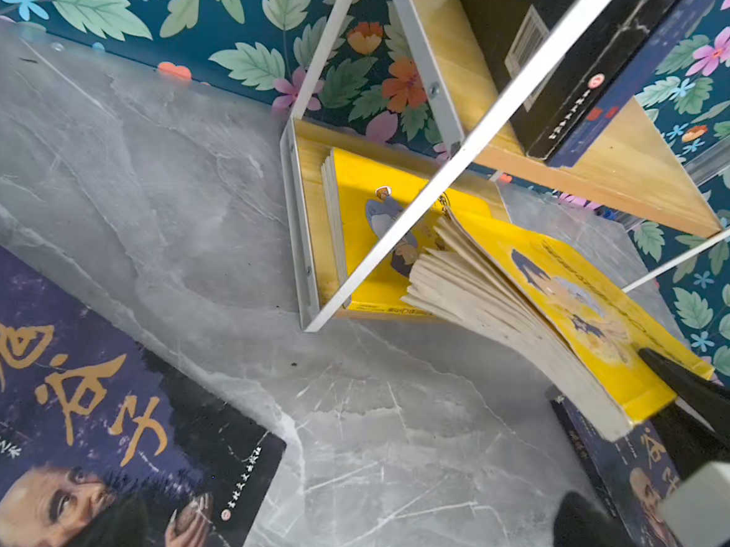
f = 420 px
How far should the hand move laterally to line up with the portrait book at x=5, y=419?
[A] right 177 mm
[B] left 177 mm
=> [B] left 177 mm
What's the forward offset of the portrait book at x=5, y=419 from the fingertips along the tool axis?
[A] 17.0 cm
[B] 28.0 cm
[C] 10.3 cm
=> [C] 10.3 cm
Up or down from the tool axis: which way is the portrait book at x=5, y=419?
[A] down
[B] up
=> [A] down
